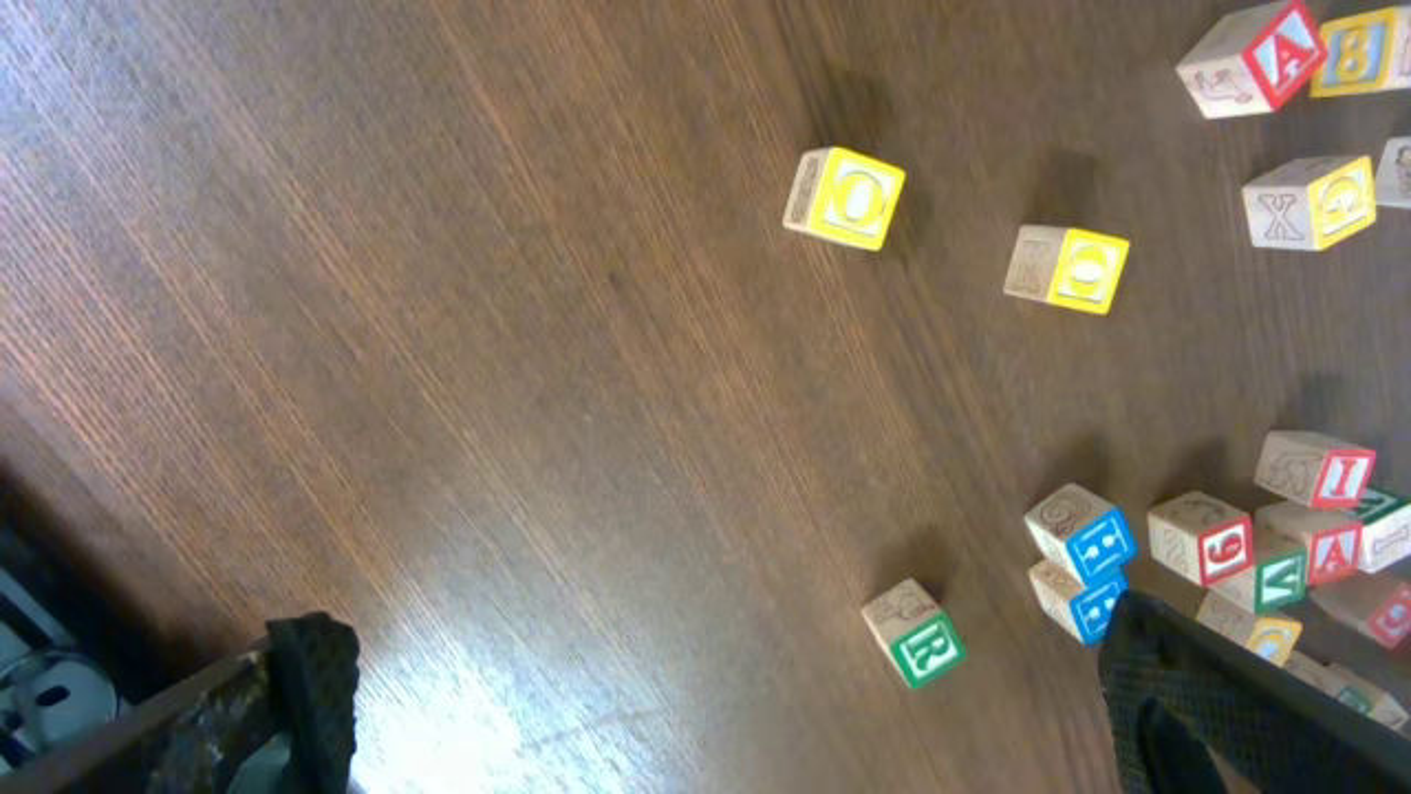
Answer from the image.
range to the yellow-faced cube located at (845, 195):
25.7 cm.
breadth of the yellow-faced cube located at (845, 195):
3.9 cm.
